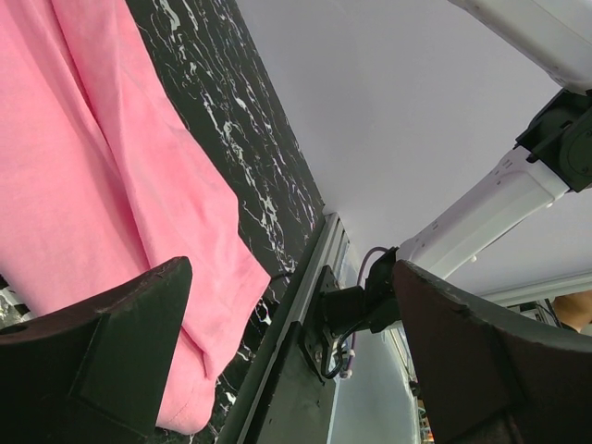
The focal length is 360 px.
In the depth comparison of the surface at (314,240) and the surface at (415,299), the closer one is the surface at (415,299).
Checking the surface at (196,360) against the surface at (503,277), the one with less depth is the surface at (196,360).
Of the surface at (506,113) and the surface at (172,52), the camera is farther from the surface at (506,113).
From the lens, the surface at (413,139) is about twenty-seven inches away.
